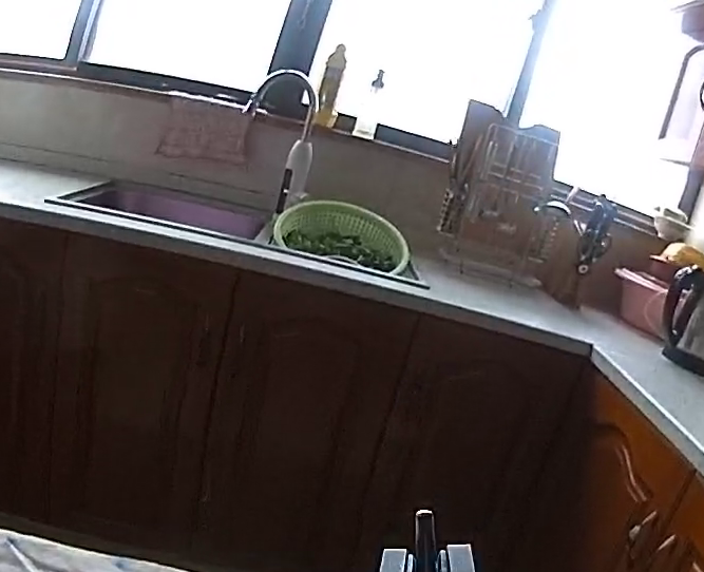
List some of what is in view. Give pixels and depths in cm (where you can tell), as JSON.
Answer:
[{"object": "sink", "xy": [166, 209]}, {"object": "U-shaped counter", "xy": [556, 330], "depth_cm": 128.0}, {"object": "dish rack", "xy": [503, 214], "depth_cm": 158.6}, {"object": "green colander", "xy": [342, 237], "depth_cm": 152.0}]

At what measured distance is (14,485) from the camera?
1320mm

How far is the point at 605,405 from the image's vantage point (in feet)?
3.731

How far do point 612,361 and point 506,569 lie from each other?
545 millimetres

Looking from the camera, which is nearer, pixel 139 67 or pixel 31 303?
pixel 31 303

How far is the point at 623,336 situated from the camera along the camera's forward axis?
4.708ft

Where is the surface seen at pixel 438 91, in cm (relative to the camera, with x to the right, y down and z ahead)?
(24.3, -58.5, 187.3)

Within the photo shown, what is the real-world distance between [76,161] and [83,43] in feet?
1.364

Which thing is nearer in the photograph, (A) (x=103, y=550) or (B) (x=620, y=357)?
(B) (x=620, y=357)

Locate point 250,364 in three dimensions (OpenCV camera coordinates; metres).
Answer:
(-0.199, 0.150, 1.261)

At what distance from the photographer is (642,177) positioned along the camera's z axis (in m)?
1.932

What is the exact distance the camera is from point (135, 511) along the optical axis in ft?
4.414

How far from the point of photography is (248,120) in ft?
5.505

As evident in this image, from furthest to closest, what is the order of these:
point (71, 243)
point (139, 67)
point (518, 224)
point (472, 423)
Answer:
point (139, 67) > point (518, 224) > point (472, 423) > point (71, 243)

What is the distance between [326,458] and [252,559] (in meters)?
0.322

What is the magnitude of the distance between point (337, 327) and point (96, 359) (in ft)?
1.626

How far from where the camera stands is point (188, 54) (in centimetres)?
184.5

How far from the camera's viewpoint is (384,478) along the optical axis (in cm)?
132.3
